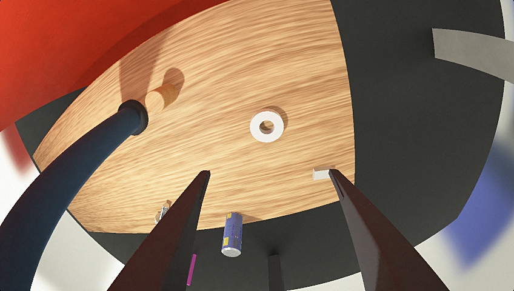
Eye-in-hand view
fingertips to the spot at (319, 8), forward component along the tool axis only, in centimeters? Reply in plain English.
The approach-axis offset between the TCP and the spot at (319, 8) is 27.1 centimeters.

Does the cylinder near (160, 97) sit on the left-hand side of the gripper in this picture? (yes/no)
Yes

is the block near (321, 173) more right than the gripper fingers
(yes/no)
Yes

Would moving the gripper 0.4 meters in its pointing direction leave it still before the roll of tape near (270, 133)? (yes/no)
No

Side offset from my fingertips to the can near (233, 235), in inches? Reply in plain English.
The sideways correction needed to align the end effector with the can near (233, 235) is 3.0 inches left.

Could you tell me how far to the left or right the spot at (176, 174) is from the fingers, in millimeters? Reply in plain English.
I need to move sideways to line up with the spot at (176, 174), and the move is 231 millimeters left.

